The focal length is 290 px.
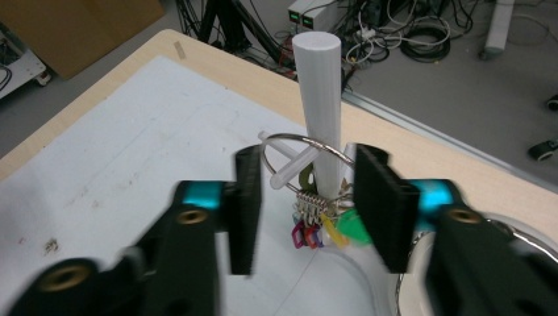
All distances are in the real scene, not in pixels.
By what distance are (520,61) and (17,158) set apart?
1665mm

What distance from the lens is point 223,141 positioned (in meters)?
0.42

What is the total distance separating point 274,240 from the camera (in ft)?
1.11

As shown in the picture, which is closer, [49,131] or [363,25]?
[49,131]

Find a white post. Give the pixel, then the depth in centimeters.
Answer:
(320, 99), 13.3 centimeters

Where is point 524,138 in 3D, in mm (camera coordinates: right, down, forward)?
(873, -66, 1009)

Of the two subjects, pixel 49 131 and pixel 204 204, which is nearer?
pixel 204 204

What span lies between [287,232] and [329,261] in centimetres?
5.8

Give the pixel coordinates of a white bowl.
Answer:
(513, 231)

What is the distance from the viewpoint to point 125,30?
5.724 ft

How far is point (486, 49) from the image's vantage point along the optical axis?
3.858ft

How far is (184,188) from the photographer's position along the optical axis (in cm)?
8.2

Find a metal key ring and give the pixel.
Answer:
[290, 141]

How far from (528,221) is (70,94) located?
6.461ft

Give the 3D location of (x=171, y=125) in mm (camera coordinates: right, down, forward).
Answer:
(-172, -51, 460)

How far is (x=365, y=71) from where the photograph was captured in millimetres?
1307

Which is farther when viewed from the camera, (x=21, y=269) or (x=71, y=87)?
(x=71, y=87)

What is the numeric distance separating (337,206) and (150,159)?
12.28 inches

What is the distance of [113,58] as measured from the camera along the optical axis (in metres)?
1.69

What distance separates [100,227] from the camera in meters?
0.39
